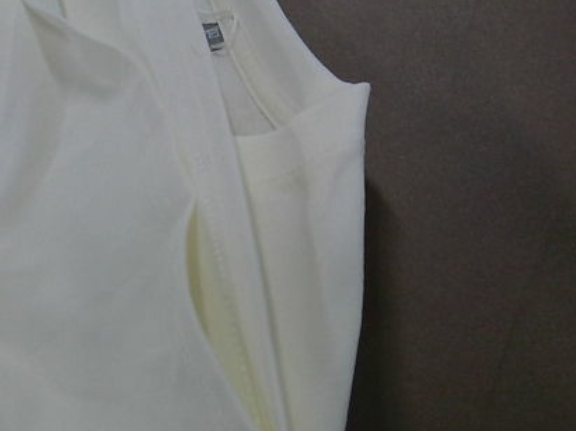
- farther from viewpoint the spot at (387, 347) vs the spot at (159, 167): the spot at (159, 167)
- the spot at (279, 90) depth estimate: 265 mm
- camera-to-spot at (259, 427) distance: 203 mm
